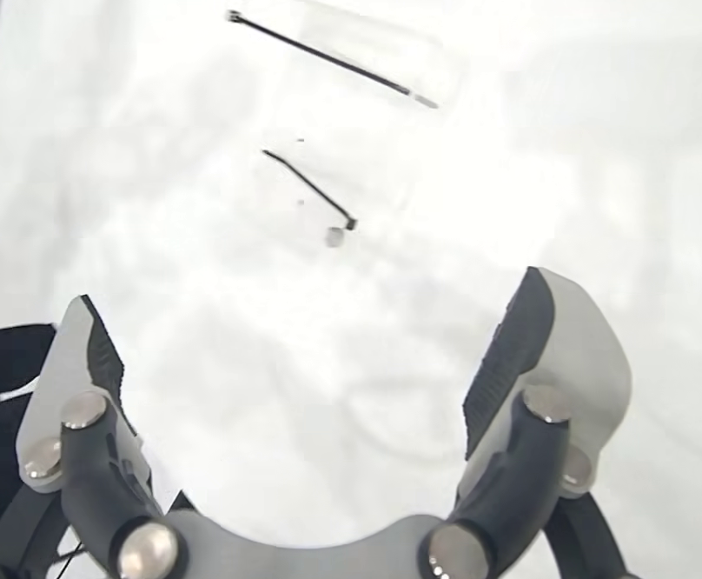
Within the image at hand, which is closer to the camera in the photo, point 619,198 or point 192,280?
point 619,198

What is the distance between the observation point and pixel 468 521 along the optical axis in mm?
67

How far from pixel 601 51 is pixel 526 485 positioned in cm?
16.0

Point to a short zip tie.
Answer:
(324, 198)

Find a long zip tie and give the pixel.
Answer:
(335, 61)

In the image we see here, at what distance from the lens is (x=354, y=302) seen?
22.5 centimetres

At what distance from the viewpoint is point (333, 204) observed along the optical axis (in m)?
0.218

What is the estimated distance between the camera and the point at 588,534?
0.262 feet

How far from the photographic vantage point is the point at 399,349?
0.219 metres

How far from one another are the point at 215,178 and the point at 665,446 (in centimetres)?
25.8

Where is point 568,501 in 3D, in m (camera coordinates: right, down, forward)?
(0.040, 0.040, 0.083)

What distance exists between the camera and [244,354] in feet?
0.878

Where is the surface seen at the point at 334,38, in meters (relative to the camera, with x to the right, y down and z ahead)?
(-0.008, -0.124, 0.197)

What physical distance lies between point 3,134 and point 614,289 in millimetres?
500

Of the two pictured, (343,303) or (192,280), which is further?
(192,280)

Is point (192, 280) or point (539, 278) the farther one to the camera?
point (192, 280)

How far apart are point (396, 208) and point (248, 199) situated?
0.093 m

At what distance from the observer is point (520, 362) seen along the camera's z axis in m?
0.088

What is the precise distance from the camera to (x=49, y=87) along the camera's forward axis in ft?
1.015
